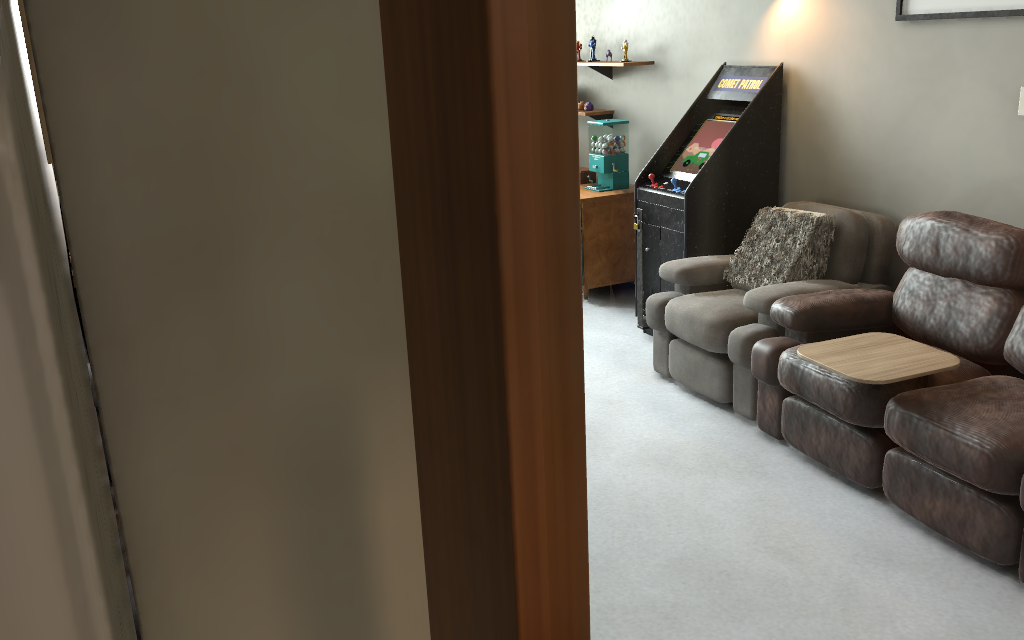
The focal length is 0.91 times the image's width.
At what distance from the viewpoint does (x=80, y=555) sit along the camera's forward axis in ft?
1.158

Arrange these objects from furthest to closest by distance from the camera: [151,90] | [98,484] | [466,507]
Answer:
[98,484], [151,90], [466,507]

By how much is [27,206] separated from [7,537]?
0.377 m

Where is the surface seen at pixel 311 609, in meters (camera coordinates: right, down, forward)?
(-0.133, 0.191, 0.621)

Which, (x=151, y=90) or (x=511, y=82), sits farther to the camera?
(x=151, y=90)

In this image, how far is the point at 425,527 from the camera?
0.479 m

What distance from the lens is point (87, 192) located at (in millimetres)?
500

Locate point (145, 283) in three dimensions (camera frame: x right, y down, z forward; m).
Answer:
(-0.205, -0.020, 0.525)

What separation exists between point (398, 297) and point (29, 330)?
310mm

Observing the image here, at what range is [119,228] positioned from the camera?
0.512m

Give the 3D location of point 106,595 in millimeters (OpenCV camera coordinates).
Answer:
(-252, 171, 583)

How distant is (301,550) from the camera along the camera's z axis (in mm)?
607

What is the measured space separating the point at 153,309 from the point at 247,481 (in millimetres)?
123

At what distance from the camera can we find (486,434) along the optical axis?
0.395m

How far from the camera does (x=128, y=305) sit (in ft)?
1.718

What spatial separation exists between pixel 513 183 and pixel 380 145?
0.235 meters

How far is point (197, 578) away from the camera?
58.0cm

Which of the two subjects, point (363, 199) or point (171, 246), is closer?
point (171, 246)

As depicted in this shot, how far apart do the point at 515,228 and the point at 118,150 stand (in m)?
0.263

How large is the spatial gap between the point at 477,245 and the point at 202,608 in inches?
13.83

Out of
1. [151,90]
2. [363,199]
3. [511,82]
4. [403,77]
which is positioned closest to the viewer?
[511,82]

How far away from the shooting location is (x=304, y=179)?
1.803 ft

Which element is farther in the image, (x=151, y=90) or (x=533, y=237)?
(x=151, y=90)
